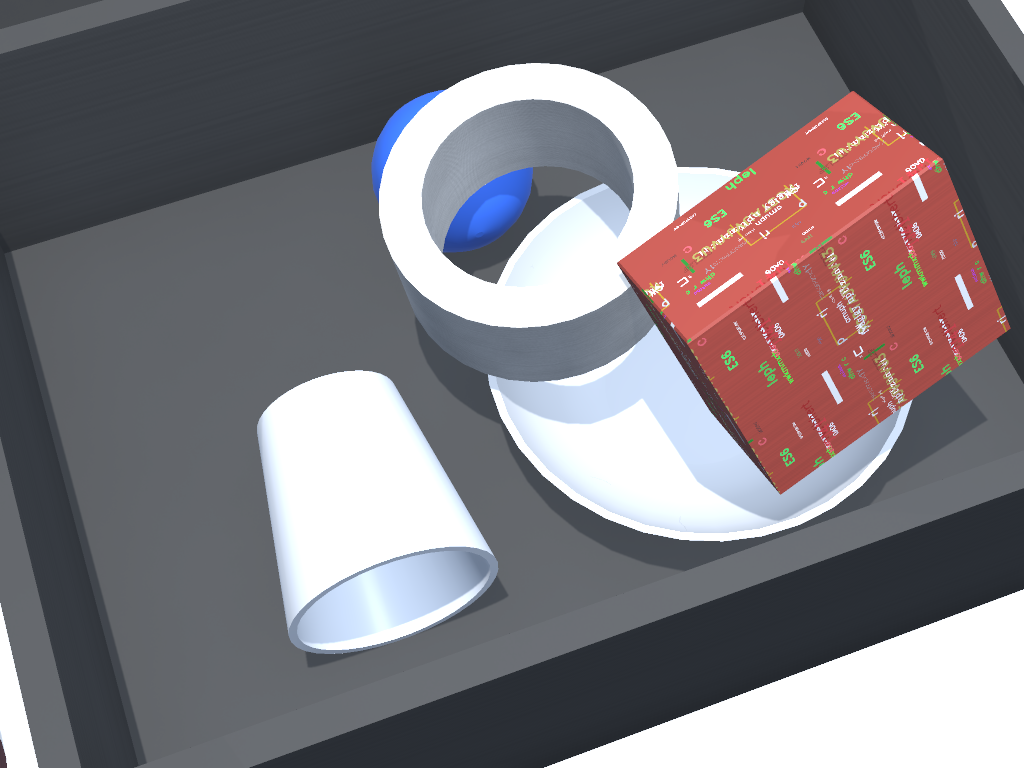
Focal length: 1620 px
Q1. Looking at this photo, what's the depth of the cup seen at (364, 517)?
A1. approximately 55.3 centimeters

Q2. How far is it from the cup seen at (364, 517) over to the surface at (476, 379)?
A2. approximately 12.6 centimeters

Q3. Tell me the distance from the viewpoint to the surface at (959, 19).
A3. approximately 61.5 centimeters

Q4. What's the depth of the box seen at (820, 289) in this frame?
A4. approximately 52.0 centimeters

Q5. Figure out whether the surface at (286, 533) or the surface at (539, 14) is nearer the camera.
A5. the surface at (286, 533)

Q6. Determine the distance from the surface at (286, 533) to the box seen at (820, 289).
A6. approximately 20.2 centimeters

